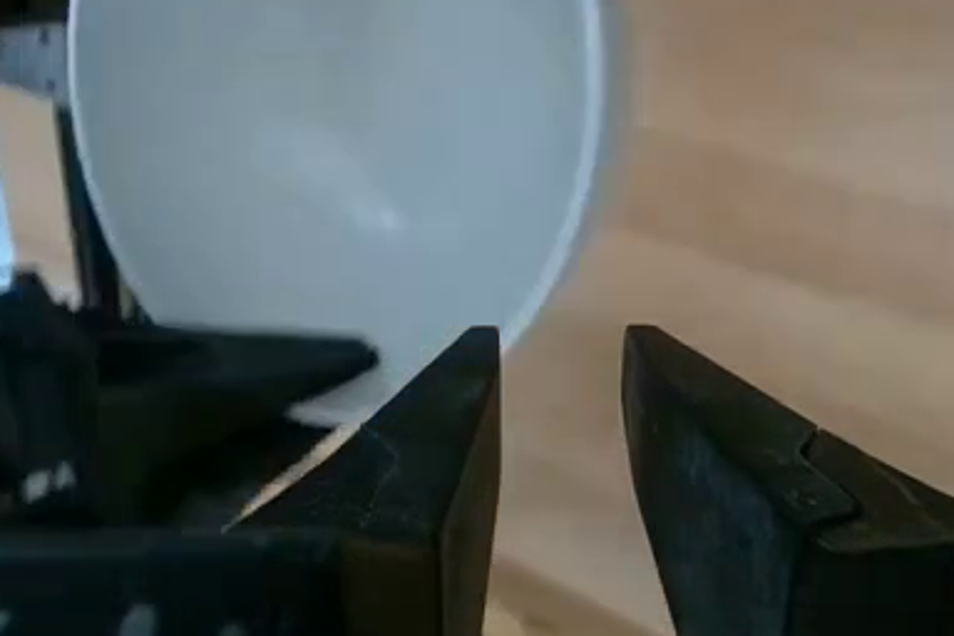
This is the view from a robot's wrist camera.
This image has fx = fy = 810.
Question: what's the forward distance to the white bowl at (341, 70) from the fingertips along the tool axis
Answer: The white bowl is 11.6 cm ahead.

Question: gripper to the white bowl: go left or go right?
Answer: Pretty sure it's left.

